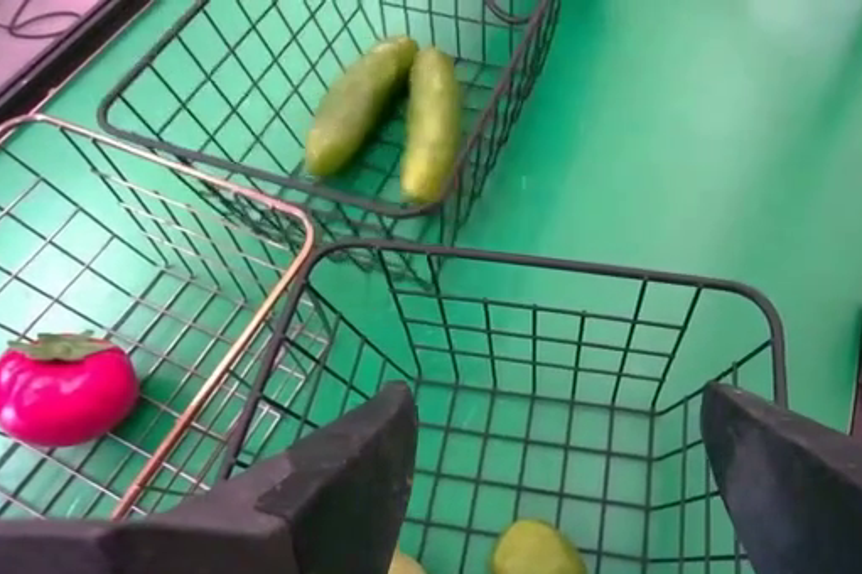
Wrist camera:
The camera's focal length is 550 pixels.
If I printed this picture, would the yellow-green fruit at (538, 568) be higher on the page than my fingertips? No.
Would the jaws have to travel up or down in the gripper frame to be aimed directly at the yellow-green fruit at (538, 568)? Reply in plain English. In gripper coordinates, pointing straight at the yellow-green fruit at (538, 568) requires the gripper to move down.
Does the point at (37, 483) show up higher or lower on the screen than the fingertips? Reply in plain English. The point at (37, 483) is lower in the shot.
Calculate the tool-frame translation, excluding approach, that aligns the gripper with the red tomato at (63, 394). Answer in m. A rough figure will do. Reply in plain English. Aligning the claw with the red tomato at (63, 394) in the gripper frame takes 0.26 m left and 0.09 m down.
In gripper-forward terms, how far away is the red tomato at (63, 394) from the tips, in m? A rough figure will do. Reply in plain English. Measured along the approach axis, the fingertips are short of the red tomato at (63, 394) by 0.17 m.
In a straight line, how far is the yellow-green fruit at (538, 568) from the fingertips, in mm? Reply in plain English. The yellow-green fruit at (538, 568) sits 210 mm from the gripper's fingertips.
